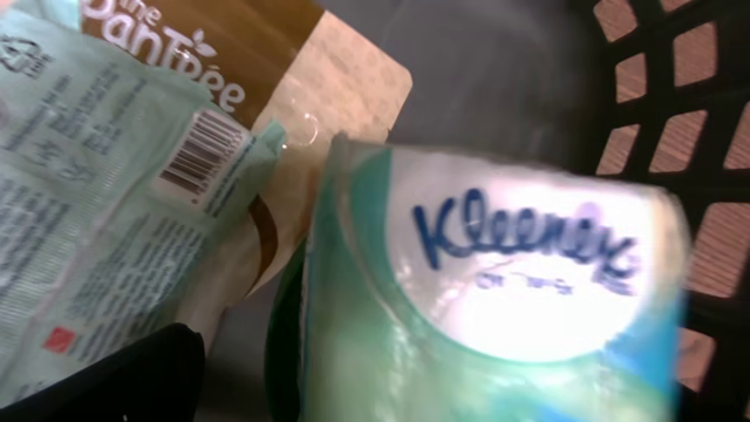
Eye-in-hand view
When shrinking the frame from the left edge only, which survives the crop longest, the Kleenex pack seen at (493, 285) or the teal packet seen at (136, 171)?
the Kleenex pack

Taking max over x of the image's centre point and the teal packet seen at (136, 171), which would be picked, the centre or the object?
the centre

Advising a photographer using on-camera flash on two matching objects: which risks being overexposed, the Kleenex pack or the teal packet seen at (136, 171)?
the Kleenex pack

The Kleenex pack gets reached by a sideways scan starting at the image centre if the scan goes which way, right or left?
right

